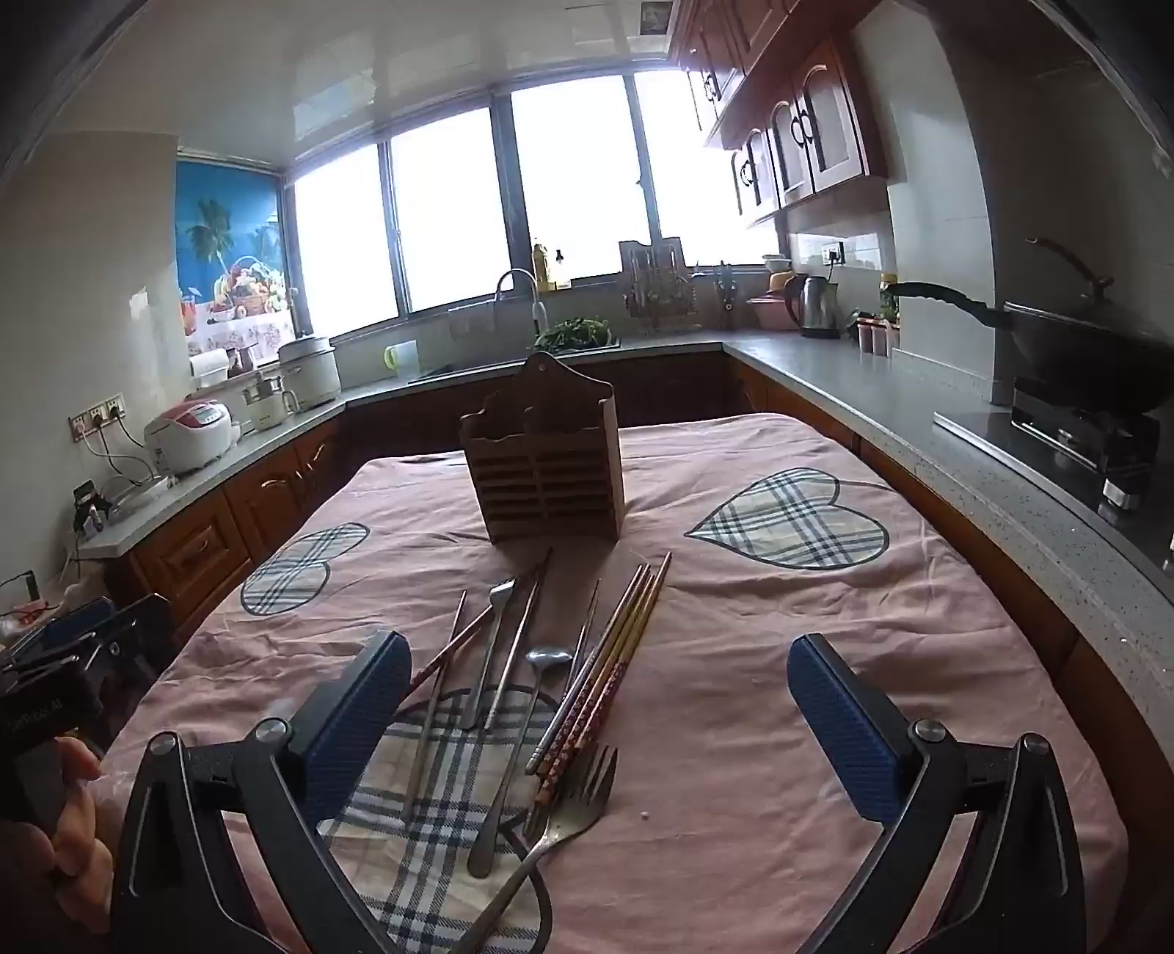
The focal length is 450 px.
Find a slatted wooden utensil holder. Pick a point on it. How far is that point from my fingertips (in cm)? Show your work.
Where the fingertips would meet: at (600, 628), depth ≈ 12.9 cm
Slatted wooden utensil holder: at (540, 445), depth ≈ 42.1 cm
Ahead = object depth − fingertip depth = 42.1 − 12.9 = 29.2 cm
Right of the fingertips ≈ -5.4 cm
Down from the fingertips ≈ -9.1 cm
Total distance = √(ahead² + right² + down²) = √(29.2² + (-5.4)² + (-9.1)²) = 31.1 cm
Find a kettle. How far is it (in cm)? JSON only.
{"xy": [817, 316], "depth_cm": 133.6}
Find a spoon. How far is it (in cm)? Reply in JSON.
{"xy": [544, 657], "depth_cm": 30.4}
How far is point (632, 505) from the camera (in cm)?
50.9
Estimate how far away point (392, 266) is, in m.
1.971
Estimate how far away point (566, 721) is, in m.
0.245
